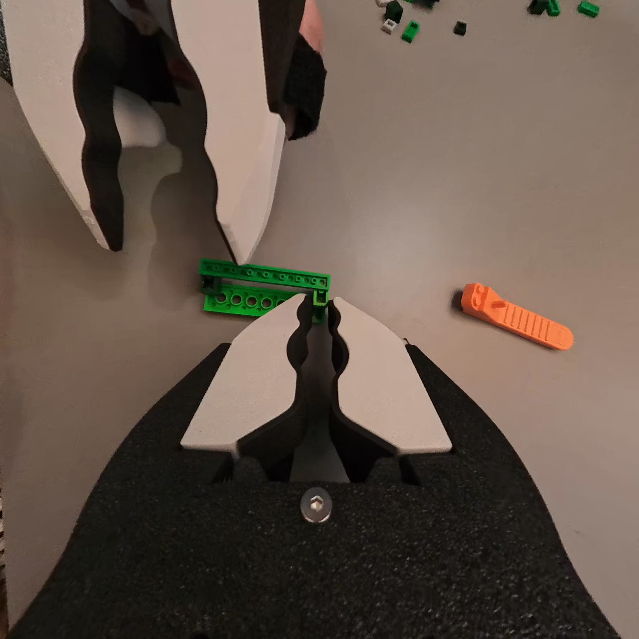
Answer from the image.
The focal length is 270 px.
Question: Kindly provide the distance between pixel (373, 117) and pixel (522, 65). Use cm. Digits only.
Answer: 13.7

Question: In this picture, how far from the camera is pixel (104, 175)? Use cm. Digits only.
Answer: 10.6

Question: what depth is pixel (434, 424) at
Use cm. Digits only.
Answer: 6.8

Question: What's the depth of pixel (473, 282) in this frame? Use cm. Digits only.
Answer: 16.8

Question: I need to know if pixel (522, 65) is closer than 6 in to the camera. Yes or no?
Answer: No

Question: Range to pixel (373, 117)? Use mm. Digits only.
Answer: 184

